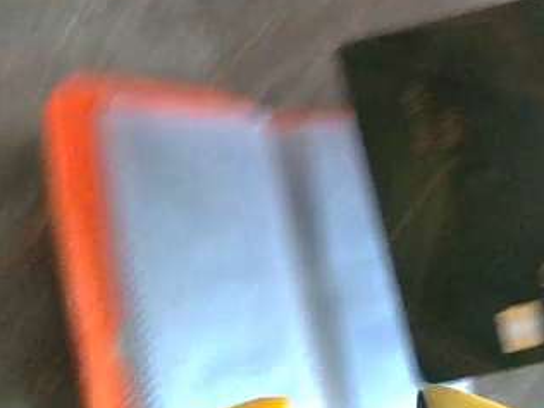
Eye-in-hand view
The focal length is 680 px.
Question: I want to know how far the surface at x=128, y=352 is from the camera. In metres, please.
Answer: ~0.132 metres

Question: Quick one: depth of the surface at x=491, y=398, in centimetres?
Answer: ~24.7 centimetres

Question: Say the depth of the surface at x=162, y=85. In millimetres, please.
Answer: ~179 millimetres

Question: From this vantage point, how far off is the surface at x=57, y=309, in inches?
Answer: ~6.0 inches

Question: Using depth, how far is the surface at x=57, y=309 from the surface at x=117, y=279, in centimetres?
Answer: ~2.6 centimetres

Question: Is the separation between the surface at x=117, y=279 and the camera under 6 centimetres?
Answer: no

